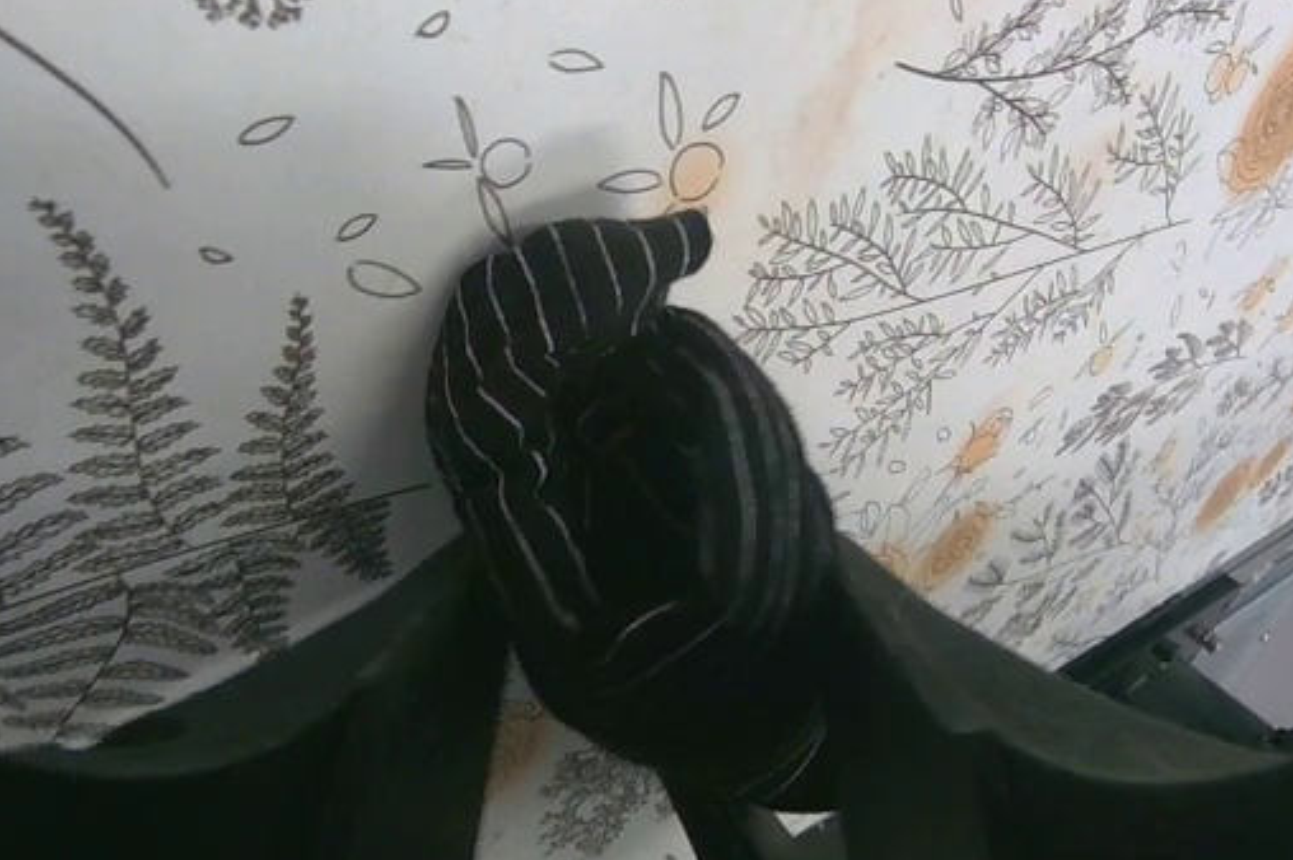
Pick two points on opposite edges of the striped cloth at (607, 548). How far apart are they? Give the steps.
Actual size ≈ 4.1 cm
Edges: (500, 594), (804, 465)
Size in the image = sqrt((804 - 500)^2 + (594 - 465)^2) = 330 px
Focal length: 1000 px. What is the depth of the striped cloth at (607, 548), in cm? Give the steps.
Depth = focal length * actual size / size in the image = 1000 * 4.1 / 330 = 12.4 cm
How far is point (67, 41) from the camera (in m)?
0.09
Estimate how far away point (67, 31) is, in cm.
8.8
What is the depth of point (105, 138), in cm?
9.5
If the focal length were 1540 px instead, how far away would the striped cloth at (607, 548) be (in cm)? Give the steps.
Depth = focal length * actual size / size in the image = 1540 * 4.1 / 330 = 19.1 cm
